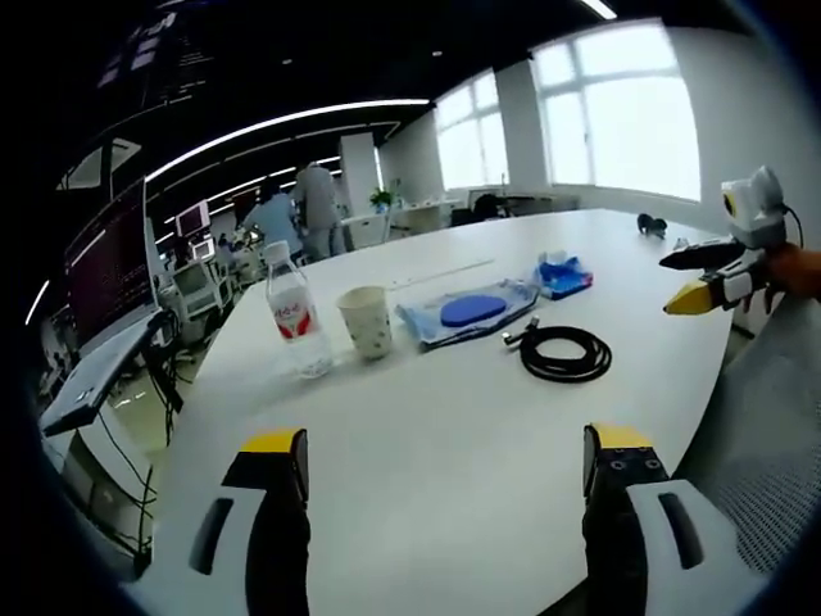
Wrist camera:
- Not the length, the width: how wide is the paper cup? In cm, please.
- 5.7 cm
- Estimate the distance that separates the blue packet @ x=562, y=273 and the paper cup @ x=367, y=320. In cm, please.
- 37.6 cm
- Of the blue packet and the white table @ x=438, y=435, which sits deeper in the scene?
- the blue packet
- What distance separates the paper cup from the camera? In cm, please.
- 31.9 cm
